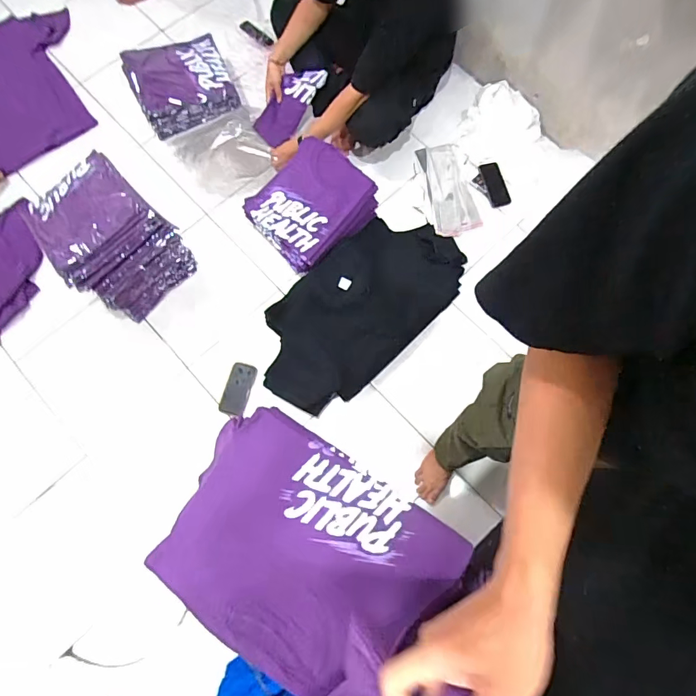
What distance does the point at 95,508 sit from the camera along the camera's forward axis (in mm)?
1281

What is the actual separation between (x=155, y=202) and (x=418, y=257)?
0.945 m

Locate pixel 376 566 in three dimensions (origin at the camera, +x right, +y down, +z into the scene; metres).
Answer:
(0.054, 0.416, 0.804)

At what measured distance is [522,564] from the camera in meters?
0.322

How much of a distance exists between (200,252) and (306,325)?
470 millimetres

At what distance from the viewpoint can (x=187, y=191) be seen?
148.7 centimetres

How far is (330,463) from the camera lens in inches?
33.64

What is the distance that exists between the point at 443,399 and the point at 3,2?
7.042 ft

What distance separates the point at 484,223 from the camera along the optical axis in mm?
1463

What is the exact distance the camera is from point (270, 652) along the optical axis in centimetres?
74.1

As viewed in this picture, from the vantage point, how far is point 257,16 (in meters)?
1.631

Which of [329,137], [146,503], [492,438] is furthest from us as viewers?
[329,137]

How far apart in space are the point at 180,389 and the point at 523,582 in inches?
48.06

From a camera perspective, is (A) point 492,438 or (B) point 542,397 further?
(A) point 492,438

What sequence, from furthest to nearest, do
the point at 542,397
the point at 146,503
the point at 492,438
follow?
the point at 146,503
the point at 492,438
the point at 542,397

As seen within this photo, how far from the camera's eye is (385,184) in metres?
1.544

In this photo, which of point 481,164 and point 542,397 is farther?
point 481,164

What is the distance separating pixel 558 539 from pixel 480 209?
1350mm

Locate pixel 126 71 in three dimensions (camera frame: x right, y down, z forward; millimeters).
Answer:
(-729, -911, 1392)

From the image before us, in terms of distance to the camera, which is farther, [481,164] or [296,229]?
[481,164]

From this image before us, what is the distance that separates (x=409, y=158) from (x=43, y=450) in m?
1.573

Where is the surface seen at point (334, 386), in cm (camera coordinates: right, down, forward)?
(-4.1, 12.2, 132.5)

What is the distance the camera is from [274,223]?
1277mm
